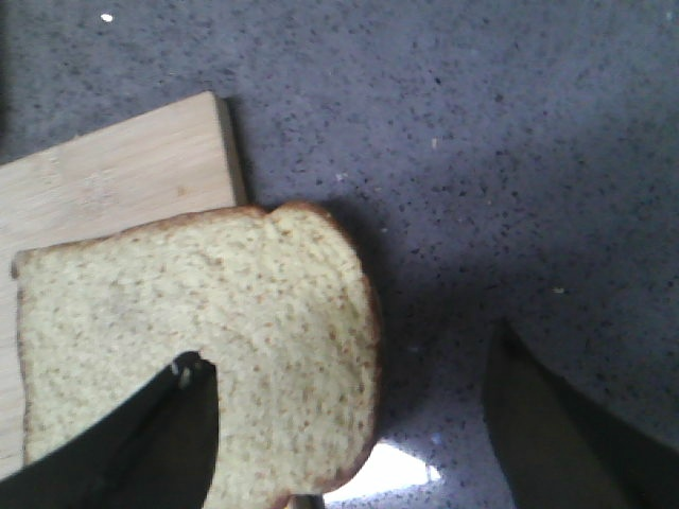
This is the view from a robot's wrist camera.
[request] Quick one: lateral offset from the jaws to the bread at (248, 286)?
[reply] left: 3.6 cm
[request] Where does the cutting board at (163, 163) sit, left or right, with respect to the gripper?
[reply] left
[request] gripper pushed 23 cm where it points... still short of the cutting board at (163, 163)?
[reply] no
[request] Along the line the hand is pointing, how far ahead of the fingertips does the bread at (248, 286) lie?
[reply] roughly 7.8 cm
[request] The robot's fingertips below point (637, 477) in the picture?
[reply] no
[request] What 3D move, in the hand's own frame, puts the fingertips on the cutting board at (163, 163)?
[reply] left: 8.0 cm, up: 2.2 cm and forward: 13.0 cm
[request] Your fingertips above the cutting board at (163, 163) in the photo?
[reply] no
